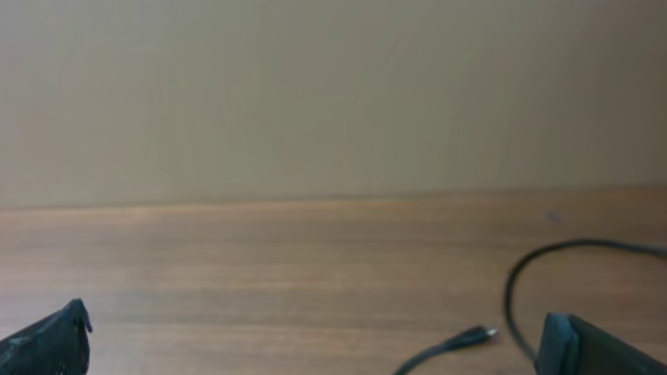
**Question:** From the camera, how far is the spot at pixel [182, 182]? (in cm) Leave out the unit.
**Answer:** 69.0

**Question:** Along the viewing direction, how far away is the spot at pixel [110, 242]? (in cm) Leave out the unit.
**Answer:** 63.8

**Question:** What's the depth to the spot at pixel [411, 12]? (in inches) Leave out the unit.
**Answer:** 20.9

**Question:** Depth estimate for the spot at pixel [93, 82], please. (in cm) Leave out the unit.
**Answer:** 61.8

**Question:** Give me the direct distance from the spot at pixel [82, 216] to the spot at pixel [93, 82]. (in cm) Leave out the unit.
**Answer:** 21.0

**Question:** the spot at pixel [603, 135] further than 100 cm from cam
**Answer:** No.

